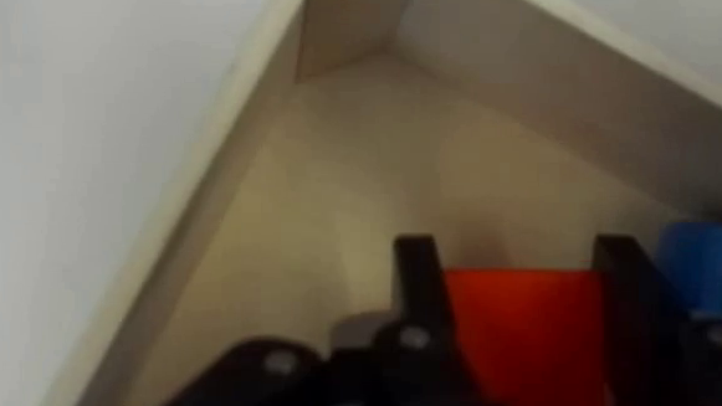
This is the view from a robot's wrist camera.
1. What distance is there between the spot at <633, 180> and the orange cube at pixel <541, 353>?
~5.5cm
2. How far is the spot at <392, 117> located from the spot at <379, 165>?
~1.1cm
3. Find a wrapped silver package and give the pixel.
no wrapped silver package in view
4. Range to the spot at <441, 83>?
~19.9cm
